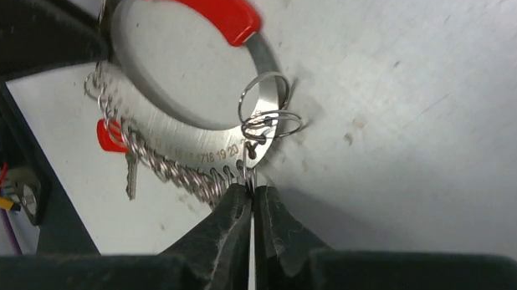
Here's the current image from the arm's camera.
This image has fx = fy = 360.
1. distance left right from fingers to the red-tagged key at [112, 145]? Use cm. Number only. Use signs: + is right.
-9.2
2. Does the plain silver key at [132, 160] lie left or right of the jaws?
left
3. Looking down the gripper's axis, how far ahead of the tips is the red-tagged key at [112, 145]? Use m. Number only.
0.071
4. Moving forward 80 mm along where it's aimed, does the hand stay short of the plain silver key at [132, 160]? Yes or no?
No.
